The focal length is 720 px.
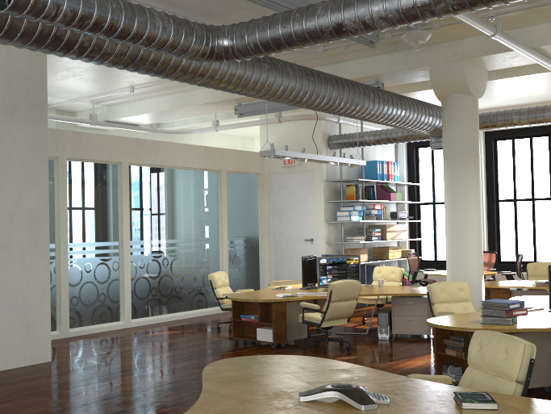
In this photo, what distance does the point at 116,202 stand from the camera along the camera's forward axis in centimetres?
1279

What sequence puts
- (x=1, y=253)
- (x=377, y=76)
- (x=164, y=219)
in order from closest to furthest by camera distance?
(x=1, y=253) → (x=377, y=76) → (x=164, y=219)

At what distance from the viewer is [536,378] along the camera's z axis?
7.86m

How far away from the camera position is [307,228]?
52.4 feet

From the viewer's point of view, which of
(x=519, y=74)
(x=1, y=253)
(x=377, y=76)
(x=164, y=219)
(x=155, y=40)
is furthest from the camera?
(x=164, y=219)

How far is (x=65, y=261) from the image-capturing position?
11.7 metres

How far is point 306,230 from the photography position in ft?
52.5

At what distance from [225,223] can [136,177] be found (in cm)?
274

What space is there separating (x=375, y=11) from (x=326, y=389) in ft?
10.2

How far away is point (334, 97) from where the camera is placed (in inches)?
378

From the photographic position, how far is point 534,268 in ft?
47.5

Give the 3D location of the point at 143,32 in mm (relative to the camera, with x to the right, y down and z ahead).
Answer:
(-1115, -1473, 5950)

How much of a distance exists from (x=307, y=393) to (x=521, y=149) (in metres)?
20.7

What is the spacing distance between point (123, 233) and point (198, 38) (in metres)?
6.93

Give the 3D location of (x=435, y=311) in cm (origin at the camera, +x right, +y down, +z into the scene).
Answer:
(204, 135, 966)

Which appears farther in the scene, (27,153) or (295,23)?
(27,153)

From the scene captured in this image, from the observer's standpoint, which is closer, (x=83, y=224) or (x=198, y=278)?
(x=83, y=224)

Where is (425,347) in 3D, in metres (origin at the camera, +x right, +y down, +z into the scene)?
(2.14, 2.03, 10.77)

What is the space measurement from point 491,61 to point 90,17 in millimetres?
7205

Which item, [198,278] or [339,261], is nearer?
[339,261]

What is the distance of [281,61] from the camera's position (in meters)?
8.69

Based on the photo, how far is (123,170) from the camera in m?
12.8

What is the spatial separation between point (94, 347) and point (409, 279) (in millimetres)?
9502
